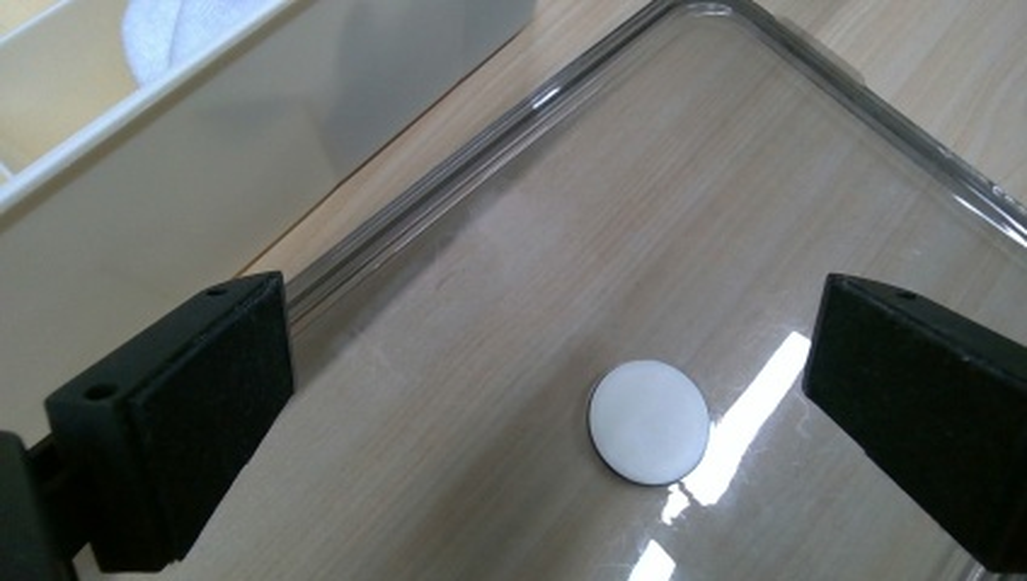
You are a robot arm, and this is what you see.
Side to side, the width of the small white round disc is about 35mm.
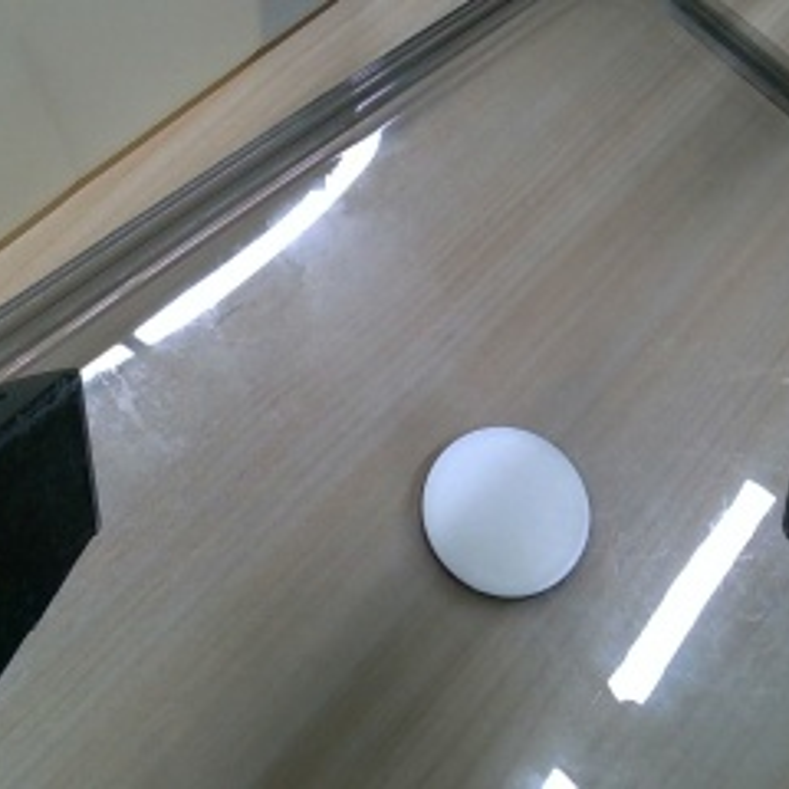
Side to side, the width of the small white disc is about 35mm.
